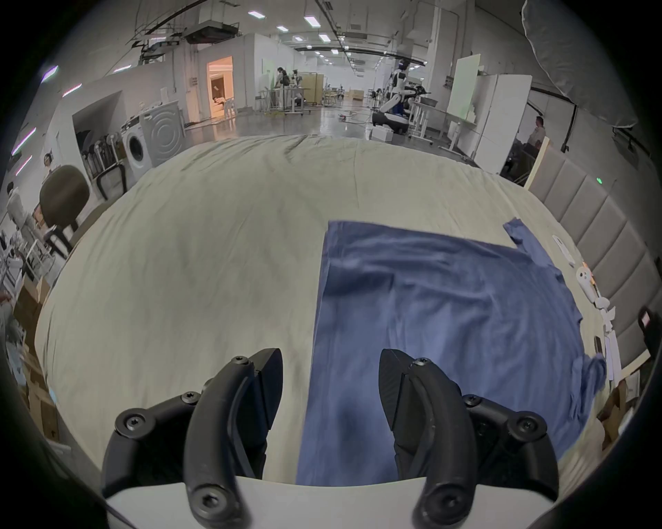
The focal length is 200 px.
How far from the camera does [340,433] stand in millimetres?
136

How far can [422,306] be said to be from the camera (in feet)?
0.76

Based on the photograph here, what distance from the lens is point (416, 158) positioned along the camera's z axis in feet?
2.10

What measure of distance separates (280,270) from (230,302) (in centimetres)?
7.9

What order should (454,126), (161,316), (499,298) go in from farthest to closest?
(454,126) > (499,298) > (161,316)

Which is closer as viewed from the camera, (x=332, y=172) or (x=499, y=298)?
(x=499, y=298)

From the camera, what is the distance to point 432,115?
356.7cm

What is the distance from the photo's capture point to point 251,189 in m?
0.40

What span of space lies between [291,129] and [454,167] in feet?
10.82

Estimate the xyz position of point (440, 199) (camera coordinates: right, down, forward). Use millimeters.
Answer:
(272, -165, 427)

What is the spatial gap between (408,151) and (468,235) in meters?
0.54

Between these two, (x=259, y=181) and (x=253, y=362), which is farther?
(x=259, y=181)

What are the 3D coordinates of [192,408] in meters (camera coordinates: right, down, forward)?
(-0.055, 0.056, 0.051)

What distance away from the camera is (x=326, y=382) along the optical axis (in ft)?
0.56

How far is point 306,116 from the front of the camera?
3777 mm

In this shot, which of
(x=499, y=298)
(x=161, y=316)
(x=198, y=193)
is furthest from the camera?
(x=198, y=193)

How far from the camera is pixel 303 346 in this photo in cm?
19.4

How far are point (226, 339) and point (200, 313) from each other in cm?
5.3

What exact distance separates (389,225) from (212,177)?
47.5cm

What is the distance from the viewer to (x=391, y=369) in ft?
0.32

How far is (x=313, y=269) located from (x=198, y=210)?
29.2 centimetres

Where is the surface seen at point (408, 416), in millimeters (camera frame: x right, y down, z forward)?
(35, 69, 67)

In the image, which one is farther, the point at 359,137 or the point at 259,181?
the point at 359,137
